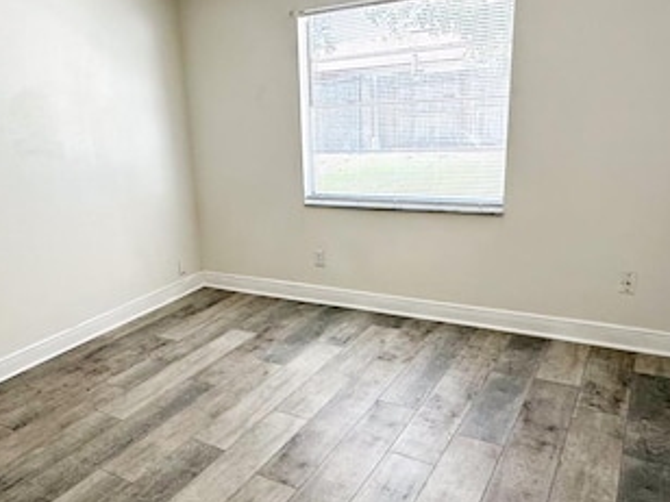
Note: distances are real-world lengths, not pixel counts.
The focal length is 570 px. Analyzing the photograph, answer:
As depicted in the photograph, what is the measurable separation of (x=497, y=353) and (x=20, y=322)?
2.69 meters

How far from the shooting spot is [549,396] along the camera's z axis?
2.82m

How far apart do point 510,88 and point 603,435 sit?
1.80 metres

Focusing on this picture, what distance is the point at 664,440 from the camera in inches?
97.9

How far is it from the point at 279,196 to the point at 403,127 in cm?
99

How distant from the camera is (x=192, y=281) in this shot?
14.4 feet

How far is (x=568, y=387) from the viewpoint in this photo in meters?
2.90

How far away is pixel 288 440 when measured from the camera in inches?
96.1

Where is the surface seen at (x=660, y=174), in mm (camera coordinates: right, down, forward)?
(1538, -362, 3058)

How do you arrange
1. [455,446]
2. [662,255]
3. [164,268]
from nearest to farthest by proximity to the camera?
[455,446], [662,255], [164,268]

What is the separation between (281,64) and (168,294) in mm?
1829

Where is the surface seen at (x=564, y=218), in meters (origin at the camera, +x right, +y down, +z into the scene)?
(1.20, -0.17, 3.31)

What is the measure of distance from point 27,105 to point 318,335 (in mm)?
2159

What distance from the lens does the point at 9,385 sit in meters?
2.89

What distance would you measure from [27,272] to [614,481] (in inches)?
118

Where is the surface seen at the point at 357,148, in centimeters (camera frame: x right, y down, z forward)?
(11, -66, 378)

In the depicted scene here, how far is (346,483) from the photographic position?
2178 millimetres

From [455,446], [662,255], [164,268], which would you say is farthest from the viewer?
[164,268]

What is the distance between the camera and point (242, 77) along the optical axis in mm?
3937

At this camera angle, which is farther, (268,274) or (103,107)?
(268,274)

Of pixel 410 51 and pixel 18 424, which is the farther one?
pixel 410 51

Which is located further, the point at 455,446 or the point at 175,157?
the point at 175,157

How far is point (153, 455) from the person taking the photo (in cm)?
230
